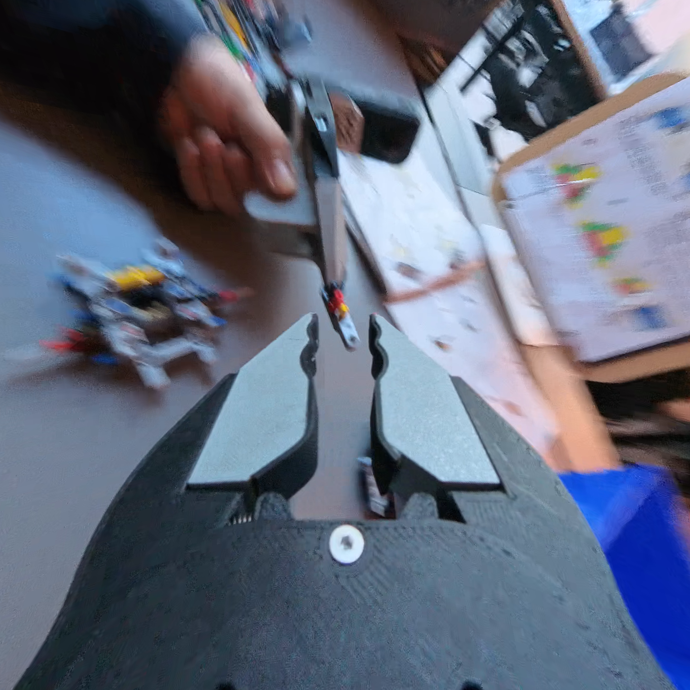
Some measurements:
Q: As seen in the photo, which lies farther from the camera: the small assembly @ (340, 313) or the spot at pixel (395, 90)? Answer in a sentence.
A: Comparing how far the small assembly @ (340, 313) and the spot at pixel (395, 90) are from the camera, the farther is the spot at pixel (395, 90).
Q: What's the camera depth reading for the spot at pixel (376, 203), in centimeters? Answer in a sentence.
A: The spot at pixel (376, 203) has a depth from the camera of 35.2 cm.
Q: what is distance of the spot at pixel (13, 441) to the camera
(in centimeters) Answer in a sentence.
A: The distance between the lens and the spot at pixel (13, 441) is 14.7 cm.
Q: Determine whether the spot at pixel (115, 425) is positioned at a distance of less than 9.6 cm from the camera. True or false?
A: False
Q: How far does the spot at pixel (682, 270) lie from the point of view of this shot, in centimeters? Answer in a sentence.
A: The spot at pixel (682, 270) has a depth from the camera of 34.1 cm.
